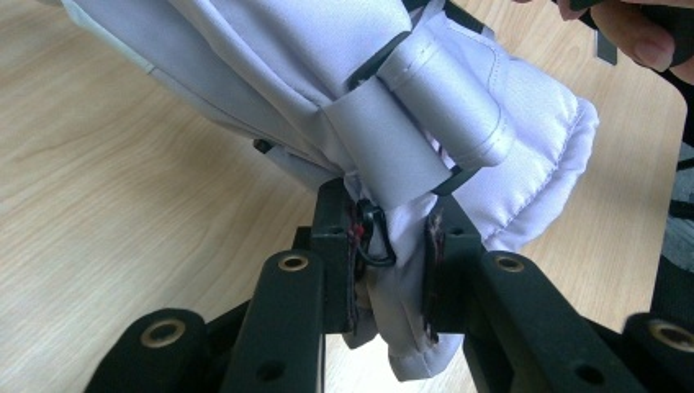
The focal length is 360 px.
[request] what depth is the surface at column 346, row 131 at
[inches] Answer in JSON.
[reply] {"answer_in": 2.9}
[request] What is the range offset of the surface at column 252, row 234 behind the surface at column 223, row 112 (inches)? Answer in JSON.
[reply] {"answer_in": 4.2}
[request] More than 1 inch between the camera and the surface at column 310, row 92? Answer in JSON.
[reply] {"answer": true}
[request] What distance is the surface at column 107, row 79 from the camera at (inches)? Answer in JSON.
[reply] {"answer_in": 8.2}
